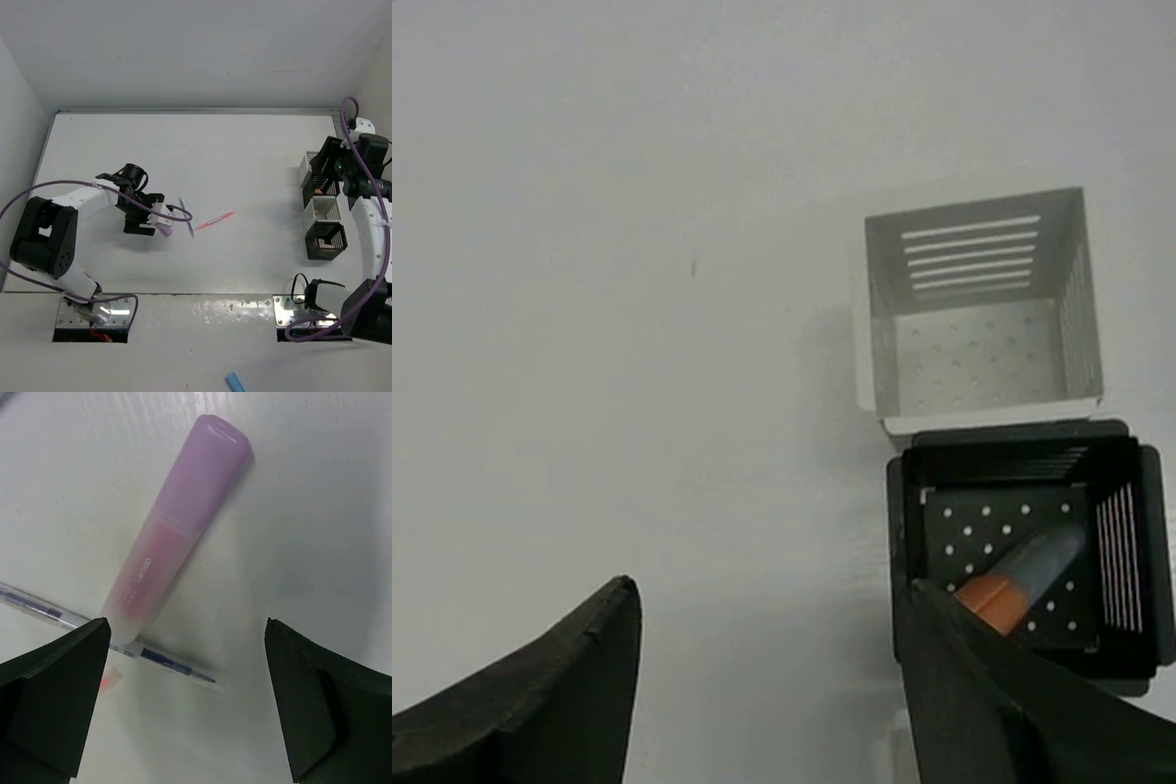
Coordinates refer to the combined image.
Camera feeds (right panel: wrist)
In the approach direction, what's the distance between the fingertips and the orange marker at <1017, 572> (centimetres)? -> It's 8.0 cm.
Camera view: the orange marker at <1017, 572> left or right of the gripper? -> It's right for the orange marker at <1017, 572>.
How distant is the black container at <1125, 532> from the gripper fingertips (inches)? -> Something like 6.6 in.
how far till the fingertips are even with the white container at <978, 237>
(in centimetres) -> Close to 18.0 cm.
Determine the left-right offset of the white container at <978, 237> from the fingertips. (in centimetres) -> I'd say 7.8 cm to the right.
